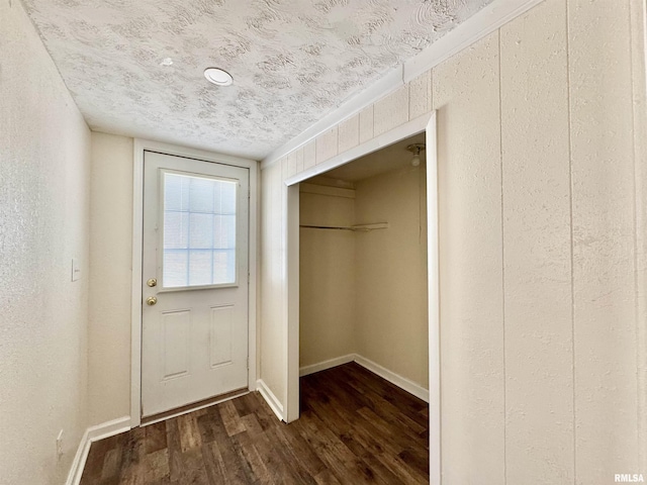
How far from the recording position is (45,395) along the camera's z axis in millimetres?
1173

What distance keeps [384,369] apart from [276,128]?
8.52ft

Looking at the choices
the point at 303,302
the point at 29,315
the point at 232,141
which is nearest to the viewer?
the point at 29,315

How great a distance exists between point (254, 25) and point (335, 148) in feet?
2.60

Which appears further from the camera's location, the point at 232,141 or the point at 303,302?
the point at 303,302

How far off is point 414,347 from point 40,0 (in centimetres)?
309

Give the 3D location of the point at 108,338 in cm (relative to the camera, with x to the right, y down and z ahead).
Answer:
(-161, 72, 201)

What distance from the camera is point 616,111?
26.5 inches

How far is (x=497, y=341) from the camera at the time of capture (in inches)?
35.3

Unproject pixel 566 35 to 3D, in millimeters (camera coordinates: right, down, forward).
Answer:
(687, -584, 758)

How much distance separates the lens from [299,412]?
7.40 feet

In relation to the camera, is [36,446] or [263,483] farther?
[263,483]

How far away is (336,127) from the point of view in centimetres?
169

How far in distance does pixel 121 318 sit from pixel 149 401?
717 millimetres

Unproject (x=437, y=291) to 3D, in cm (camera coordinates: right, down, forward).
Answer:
(46, 20, 108)

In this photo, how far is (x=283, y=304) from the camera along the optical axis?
7.34ft

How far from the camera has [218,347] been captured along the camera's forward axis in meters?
2.46

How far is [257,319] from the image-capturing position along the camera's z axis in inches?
104

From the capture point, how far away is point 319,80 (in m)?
1.36

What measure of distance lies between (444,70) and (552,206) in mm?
679

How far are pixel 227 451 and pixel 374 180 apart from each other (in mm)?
2766

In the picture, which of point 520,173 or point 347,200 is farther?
point 347,200

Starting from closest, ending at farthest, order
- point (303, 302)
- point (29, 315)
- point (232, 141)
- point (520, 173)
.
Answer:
point (520, 173), point (29, 315), point (232, 141), point (303, 302)
